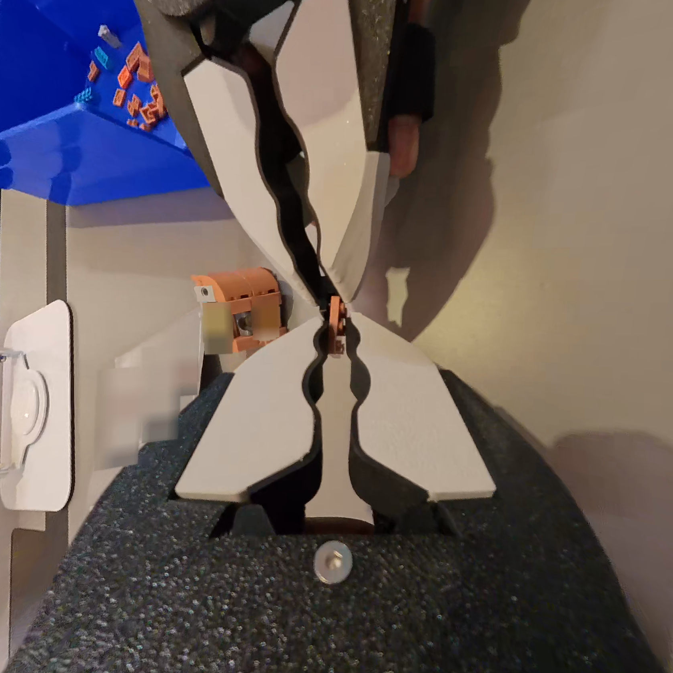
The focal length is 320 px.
Q: From where the camera is, is the small brown plate @ (335, 323) the more distant one compared to the spot at (460, 210)?
[A] Yes
[B] No
A: B
Q: Work out how far the spot at (651, 217) is from the camera's viewpoint.
[A] 10 centimetres
[B] 20 centimetres
[C] 14 centimetres
[D] 28 centimetres
A: C
Q: From the camera, how far is the spot at (272, 436)?
[A] 16 centimetres
[B] 7 centimetres
[C] 4 centimetres
[D] 2 centimetres
A: B
Q: Say the depth of the spot at (202, 233).
[A] 126 centimetres
[B] 59 centimetres
[C] 27 centimetres
[D] 13 centimetres
A: C
Q: What is the distance between the camera and the spot at (528, 215)?
[A] 4 centimetres
[B] 16 centimetres
[C] 8 centimetres
[D] 2 centimetres
A: B
